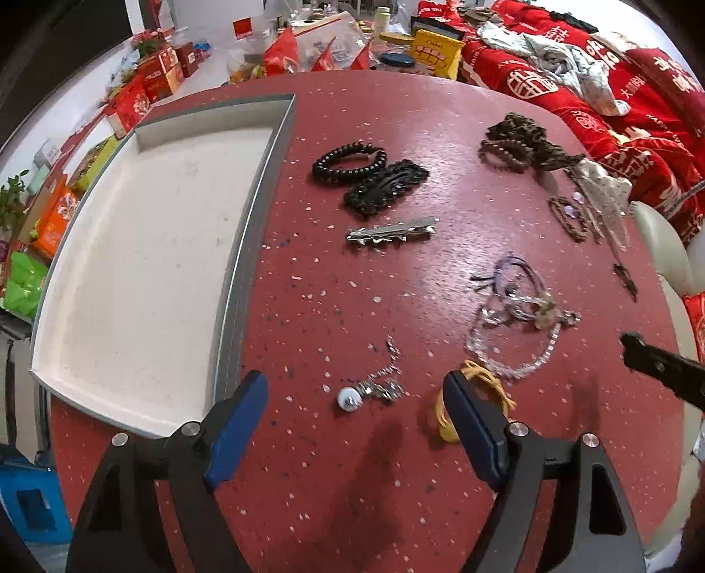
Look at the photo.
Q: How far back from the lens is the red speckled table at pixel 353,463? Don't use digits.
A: one hundred thirty millimetres
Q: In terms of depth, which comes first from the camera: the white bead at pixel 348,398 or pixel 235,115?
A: the white bead at pixel 348,398
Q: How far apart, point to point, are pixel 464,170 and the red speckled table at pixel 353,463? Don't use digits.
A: two hundred fifty-four millimetres
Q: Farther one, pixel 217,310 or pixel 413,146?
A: pixel 413,146
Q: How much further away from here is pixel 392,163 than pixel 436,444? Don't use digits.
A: eighty millimetres
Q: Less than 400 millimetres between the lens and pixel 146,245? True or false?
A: true
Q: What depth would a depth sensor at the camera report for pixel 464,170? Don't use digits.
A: two hundred twenty-two millimetres
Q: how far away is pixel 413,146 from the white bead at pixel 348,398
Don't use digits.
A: two hundred twenty-nine millimetres
